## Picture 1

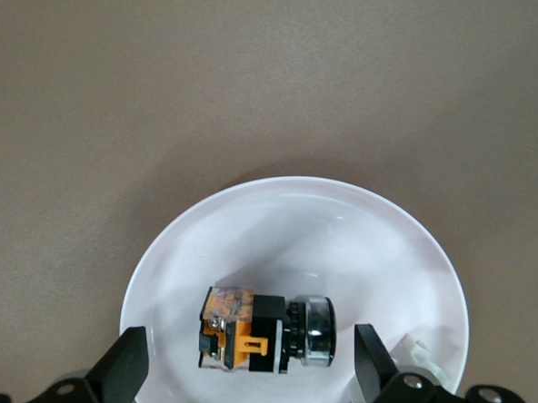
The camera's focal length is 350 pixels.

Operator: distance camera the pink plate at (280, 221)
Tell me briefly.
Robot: Estimated at 7 in.
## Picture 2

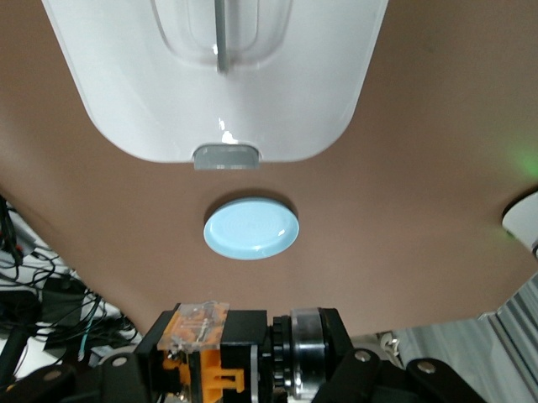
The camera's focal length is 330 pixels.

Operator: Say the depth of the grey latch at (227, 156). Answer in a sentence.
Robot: The depth is 12 in.
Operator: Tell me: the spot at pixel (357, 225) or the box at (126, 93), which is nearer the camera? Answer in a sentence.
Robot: The box at (126, 93) is nearer the lens.
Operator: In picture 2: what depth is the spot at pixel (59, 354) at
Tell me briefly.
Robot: 36 in.
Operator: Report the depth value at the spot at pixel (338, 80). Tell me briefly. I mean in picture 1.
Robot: Close to 7 in.
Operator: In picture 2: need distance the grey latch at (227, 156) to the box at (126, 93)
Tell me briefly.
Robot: approx 4 in
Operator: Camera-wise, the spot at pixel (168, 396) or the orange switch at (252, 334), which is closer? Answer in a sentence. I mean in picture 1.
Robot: Pretty sure it's the orange switch at (252, 334).
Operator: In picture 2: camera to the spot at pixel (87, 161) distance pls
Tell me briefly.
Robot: Looks like 19 in.
